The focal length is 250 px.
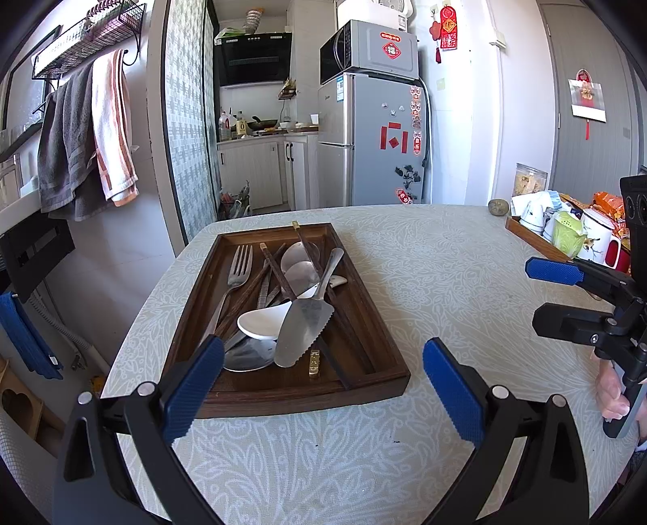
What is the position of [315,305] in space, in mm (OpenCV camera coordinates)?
(-5, 32, 210)

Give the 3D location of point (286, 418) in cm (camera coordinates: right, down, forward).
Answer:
(-2.4, 10.5, 14.9)

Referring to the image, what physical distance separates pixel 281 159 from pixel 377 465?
2202mm

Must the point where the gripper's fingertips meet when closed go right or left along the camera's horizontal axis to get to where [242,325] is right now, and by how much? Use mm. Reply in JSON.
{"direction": "left", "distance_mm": 61}

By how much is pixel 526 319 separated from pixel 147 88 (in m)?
0.904

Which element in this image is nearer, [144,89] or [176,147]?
[144,89]

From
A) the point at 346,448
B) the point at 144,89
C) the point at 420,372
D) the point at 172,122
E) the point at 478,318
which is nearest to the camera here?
the point at 346,448

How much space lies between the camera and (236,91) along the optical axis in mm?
1929

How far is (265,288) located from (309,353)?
9.7 cm

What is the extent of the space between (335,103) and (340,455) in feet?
3.525

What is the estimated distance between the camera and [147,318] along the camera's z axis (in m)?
0.232

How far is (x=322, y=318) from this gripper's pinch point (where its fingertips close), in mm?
65

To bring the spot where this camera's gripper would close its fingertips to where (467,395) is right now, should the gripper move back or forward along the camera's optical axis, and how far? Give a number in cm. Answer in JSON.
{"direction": "back", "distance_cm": 6.2}

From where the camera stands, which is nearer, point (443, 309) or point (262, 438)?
point (262, 438)

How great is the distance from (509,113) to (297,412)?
123.7 cm

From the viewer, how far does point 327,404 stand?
149 millimetres

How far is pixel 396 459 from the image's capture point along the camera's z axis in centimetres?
11.8

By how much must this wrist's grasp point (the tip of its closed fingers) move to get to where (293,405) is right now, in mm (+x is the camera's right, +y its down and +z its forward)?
(-18, 55, 13)

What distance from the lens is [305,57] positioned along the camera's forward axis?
1628 mm

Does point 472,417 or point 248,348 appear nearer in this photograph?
point 472,417

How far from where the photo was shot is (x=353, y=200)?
1.000 metres

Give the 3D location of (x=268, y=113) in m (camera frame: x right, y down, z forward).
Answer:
(-0.540, -1.560, 2.127)

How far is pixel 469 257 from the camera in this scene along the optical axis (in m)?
0.336

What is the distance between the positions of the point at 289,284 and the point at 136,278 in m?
0.710

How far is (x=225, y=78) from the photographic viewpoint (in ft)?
5.968

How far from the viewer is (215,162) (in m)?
1.776

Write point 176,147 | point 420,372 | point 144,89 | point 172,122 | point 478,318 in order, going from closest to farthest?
1. point 420,372
2. point 478,318
3. point 144,89
4. point 172,122
5. point 176,147
